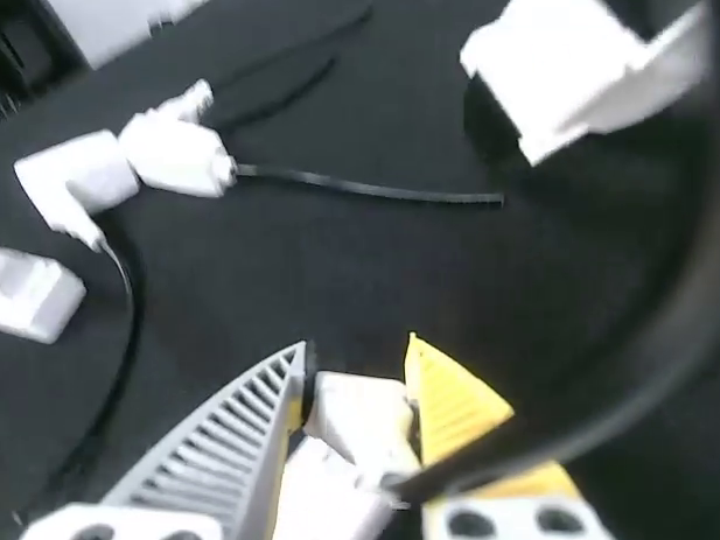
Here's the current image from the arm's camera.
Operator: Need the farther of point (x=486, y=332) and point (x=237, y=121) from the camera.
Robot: Probably point (x=237, y=121).
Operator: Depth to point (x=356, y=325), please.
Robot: Approximately 8.2 inches.
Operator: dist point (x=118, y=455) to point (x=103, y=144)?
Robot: I'd say 6.1 inches.
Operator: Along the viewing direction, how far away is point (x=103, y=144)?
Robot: I'd estimate 10.4 inches.
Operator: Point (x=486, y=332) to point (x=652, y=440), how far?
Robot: It comes to 2.4 inches.
